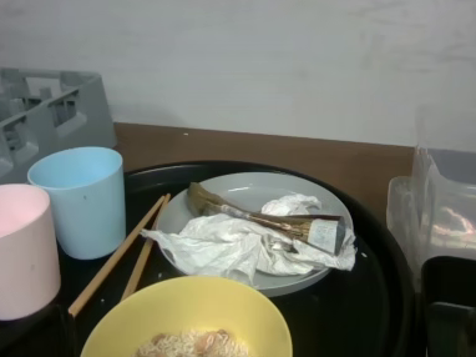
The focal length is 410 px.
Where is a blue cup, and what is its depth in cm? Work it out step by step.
Location: (77, 174)
Endpoints: (73, 149), (80, 259)
Size in pixels = √((80 − 73)² + (259 − 149)²) = 110 px
Real size ≈ 10.0 cm
Depth = focal length × real size ÷ size in pixels = 410 × 10.0 ÷ 110 = 37.3 cm
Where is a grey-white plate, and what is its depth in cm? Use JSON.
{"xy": [249, 190], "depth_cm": 46.8}
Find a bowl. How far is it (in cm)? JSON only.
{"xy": [208, 303], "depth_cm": 28.9}
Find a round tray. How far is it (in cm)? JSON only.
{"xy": [349, 315], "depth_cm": 31.3}
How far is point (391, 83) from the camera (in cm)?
56.2
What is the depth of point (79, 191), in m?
0.32
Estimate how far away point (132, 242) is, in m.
0.38
